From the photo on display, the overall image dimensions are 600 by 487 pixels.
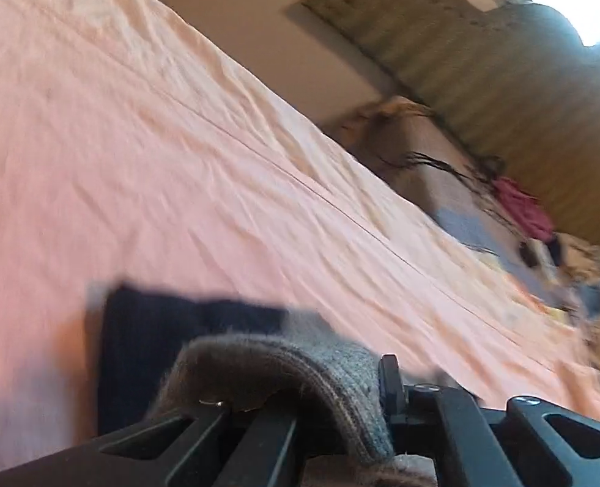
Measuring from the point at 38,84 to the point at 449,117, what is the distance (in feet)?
4.041

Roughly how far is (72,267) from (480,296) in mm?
523

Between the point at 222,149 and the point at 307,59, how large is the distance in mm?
924

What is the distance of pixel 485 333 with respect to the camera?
518mm

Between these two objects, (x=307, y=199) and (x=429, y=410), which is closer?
(x=429, y=410)

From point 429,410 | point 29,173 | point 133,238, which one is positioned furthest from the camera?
point 133,238

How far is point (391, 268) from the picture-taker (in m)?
0.454

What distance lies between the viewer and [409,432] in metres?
0.094

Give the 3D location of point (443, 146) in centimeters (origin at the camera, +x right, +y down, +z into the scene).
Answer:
(36.3, -25.2, 111.4)

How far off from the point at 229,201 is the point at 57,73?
16.7cm

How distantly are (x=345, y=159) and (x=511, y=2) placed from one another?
0.937 metres

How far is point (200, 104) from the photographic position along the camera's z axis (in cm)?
39.7

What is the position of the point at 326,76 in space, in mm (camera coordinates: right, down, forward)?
(64, -470, 1227)

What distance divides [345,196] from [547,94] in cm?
109.9

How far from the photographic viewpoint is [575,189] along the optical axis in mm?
1459

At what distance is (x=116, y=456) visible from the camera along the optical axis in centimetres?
6.9

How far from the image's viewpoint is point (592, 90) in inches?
47.02

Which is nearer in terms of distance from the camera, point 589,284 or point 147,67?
point 147,67

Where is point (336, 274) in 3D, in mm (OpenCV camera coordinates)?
(30, 25, 382)

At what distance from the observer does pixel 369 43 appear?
3.754 ft

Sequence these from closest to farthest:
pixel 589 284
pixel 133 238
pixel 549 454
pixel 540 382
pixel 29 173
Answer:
1. pixel 549 454
2. pixel 29 173
3. pixel 133 238
4. pixel 540 382
5. pixel 589 284

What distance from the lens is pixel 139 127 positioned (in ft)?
1.046
